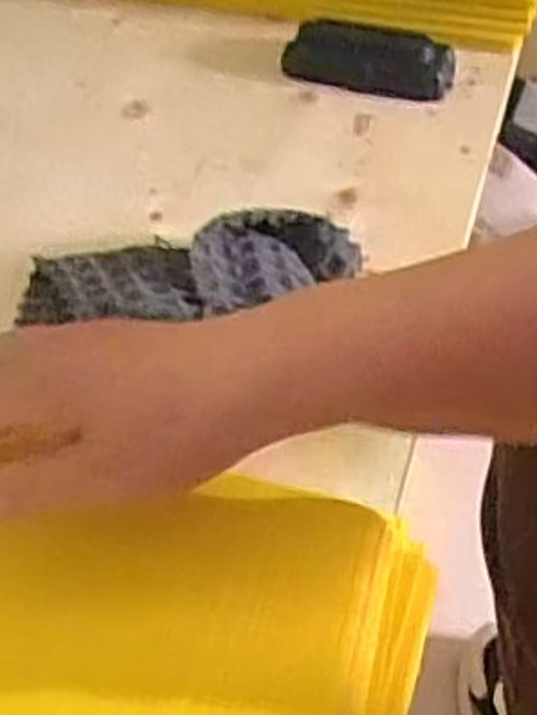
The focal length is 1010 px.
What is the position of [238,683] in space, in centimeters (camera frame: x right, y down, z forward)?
(-1.0, 11.0, 33.2)

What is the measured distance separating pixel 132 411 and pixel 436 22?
1.628 ft

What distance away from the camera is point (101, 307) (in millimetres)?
500

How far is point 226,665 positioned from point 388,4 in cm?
52.6

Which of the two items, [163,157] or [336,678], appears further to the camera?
[163,157]

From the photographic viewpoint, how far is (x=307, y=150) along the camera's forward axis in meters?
0.62

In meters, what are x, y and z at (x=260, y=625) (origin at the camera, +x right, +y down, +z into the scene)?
(-0.003, 0.093, 0.344)

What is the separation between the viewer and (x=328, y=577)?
35.9 cm

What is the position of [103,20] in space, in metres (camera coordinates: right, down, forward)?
(-0.116, -0.240, 0.763)

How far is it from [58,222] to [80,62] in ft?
0.56

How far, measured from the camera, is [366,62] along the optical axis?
678 millimetres

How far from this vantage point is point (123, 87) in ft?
2.25

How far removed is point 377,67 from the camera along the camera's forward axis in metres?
0.68

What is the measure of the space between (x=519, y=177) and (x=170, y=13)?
0.30m

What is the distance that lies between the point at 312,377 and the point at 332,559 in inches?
3.29

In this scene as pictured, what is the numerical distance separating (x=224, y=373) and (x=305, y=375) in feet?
0.08

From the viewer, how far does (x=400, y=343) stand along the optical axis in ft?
1.03

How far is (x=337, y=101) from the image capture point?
0.67 m

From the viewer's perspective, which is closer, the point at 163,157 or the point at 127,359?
the point at 127,359

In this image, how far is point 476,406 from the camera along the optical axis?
327mm
